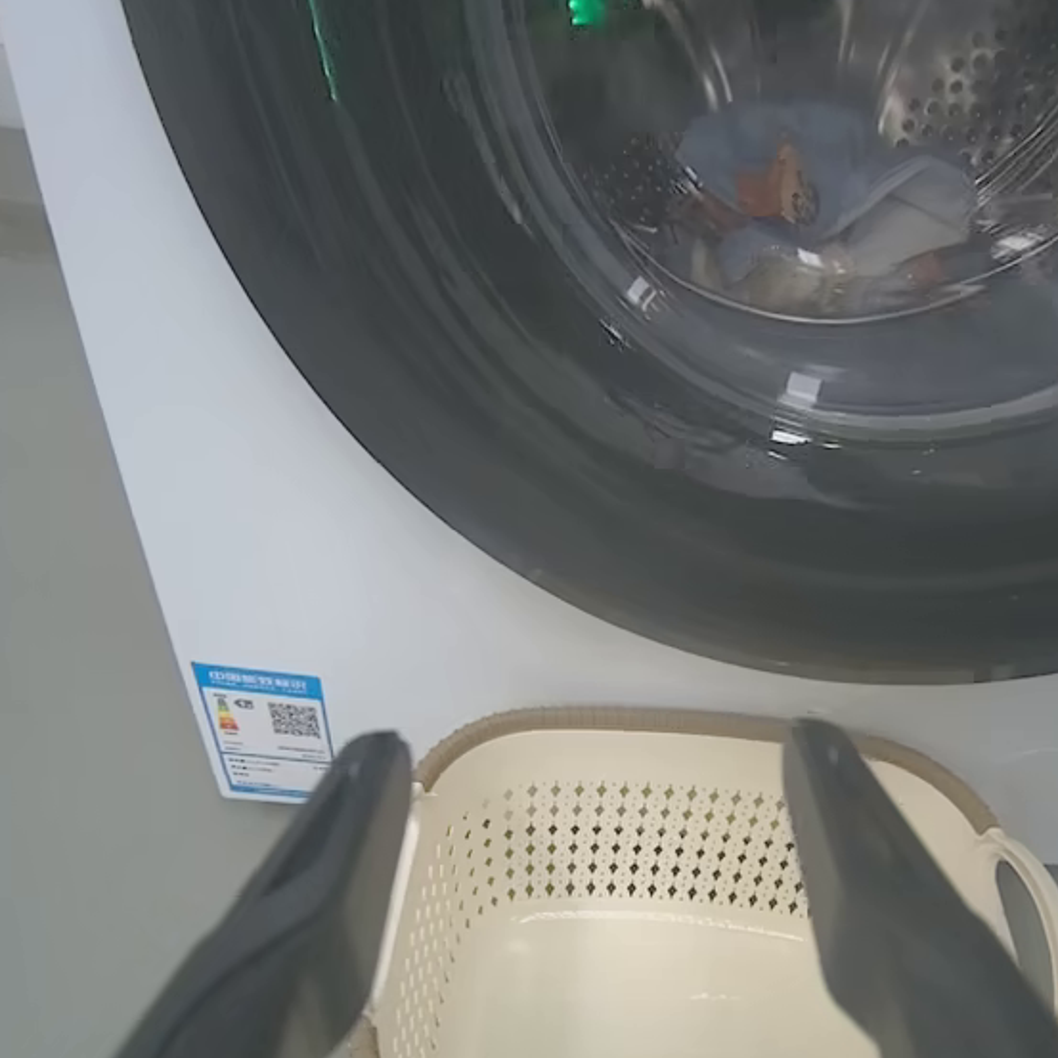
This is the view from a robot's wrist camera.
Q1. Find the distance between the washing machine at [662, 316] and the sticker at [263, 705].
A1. Just about 29.0 cm.

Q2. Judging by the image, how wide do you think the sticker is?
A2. My estimate is 6.6 cm.

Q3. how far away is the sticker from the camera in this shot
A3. Roughly 48.3 cm.

